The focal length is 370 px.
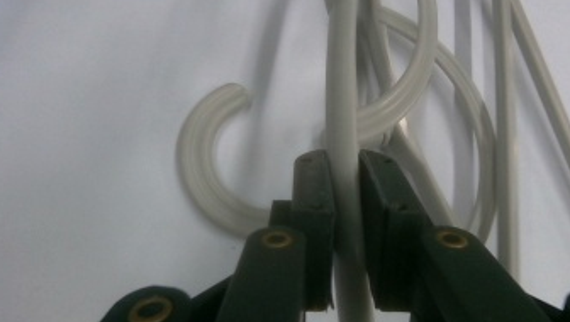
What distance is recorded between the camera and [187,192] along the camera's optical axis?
0.13 m

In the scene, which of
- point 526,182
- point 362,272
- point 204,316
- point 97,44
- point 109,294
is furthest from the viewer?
point 526,182

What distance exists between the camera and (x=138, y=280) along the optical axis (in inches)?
4.75

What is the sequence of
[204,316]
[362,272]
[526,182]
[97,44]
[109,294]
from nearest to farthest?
[204,316]
[362,272]
[109,294]
[97,44]
[526,182]

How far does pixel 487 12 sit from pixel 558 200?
0.11 meters

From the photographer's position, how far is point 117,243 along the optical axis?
123mm

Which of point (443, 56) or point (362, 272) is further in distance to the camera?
point (443, 56)

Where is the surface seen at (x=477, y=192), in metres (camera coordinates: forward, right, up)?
(0.160, 0.087, -0.014)

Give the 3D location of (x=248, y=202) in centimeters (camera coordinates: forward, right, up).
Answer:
(13.6, -1.3, -1.5)

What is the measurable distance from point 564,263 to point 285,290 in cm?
16.6

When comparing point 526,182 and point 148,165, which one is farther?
point 526,182

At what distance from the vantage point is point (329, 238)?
7.6 cm

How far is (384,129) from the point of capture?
0.14 m

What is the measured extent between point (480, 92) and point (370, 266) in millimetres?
139

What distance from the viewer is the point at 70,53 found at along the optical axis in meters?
0.14

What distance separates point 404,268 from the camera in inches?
2.99

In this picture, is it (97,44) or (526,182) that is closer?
(97,44)

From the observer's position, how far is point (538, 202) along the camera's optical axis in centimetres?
16.8

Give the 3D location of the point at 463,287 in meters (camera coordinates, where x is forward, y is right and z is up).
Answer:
(0.058, 0.029, -0.021)

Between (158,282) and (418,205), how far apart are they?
0.289 ft

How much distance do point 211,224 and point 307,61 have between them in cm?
8.1

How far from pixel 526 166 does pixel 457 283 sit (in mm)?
146

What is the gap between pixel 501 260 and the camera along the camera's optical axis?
154 millimetres
